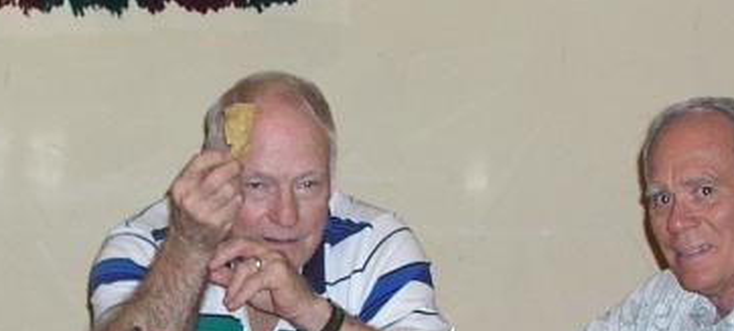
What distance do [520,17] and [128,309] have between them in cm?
115

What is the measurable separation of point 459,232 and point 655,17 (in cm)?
58

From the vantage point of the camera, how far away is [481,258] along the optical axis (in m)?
3.85

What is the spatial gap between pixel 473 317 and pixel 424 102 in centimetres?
45

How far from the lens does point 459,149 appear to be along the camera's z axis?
12.5 ft

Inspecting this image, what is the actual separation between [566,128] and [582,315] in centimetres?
39

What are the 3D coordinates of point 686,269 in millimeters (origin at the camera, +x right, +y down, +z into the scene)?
(510, 165, 3025)

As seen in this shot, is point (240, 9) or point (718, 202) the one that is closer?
point (718, 202)

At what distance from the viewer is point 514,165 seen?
3.82 meters

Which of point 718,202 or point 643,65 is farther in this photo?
point 643,65

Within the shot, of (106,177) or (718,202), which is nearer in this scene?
(718,202)

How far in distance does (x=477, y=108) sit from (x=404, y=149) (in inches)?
6.6

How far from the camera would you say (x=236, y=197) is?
300 cm

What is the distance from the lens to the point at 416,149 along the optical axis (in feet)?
12.5

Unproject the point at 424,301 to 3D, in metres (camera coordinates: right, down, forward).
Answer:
(0.10, 0.23, 3.19)

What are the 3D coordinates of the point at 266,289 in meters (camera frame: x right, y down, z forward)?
(-0.16, 0.19, 2.96)

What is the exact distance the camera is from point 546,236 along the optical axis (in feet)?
12.6

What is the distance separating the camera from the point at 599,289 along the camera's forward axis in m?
3.86

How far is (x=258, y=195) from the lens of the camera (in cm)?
314

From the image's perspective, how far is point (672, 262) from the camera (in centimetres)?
308

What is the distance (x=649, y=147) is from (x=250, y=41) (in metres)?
0.97
